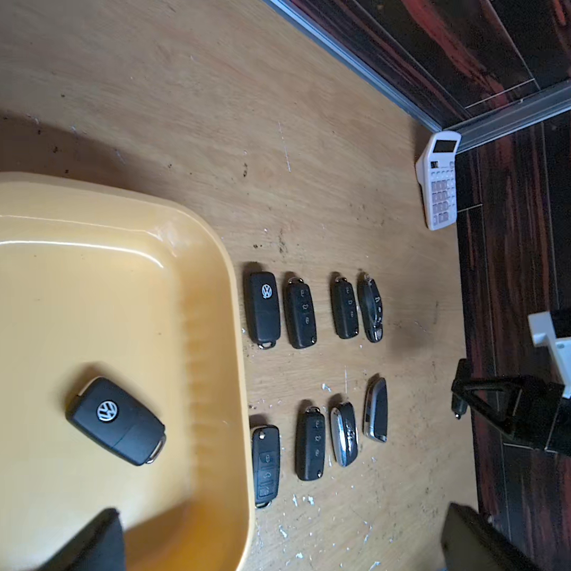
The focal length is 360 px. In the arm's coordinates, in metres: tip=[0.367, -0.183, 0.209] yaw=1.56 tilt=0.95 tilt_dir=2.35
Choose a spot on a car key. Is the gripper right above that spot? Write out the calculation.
Car key: at (105, 414)
Where the gripper would land: (69, 439)
Gap right in the image ≈ 0.016 m
Gap up in the image ≈ 0.015 m
Image right, in the arm's axes = (cos(yaw), sin(yaw)) = (cos(1.56), sin(1.56)) = (0.011, 1.000)
Image up, in the arm's axes = (-sin(yaw), cos(yaw)) = (-1.000, 0.011)
Move = gap right · image right + gap up · image up = 0.016 · (0.011, 1.000) + 0.015 · (-1.000, 0.011) = (-0.015, 0.016) m
New position = tip + move = (0.367, -0.183) + (-0.015, 0.016) = (0.352, -0.167) m
Length of the move = √((-0.015)² + 0.016²) = 0.022 m
Lined up (within 0.02 m)? 0.022 ≥ 0.02, so no
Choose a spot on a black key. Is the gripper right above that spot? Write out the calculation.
Black key: at (342, 292)
Where the gripper would land: (69, 439)
Gap right in the image ≈ 0.281 m
Gap up in the image ≈ 0.134 m
Image right, in the arm's axes = (cos(yaw), sin(yaw)) = (cos(1.56), sin(1.56)) = (0.011, 1.000)
Image up, in the arm's axes = (-sin(yaw), cos(yaw)) = (-1.000, 0.011)
Move = gap right · image right + gap up · image up = 0.281 · (0.011, 1.000) + 0.134 · (-1.000, 0.011) = (-0.131, 0.282) m
New position = tip + move = (0.367, -0.183) + (-0.131, 0.282) = (0.236, 0.099) m
Length of the move = √((-0.131)² + 0.282²) = 0.311 m
Lined up (within 0.02 m)? 0.311 ≥ 0.02, so no
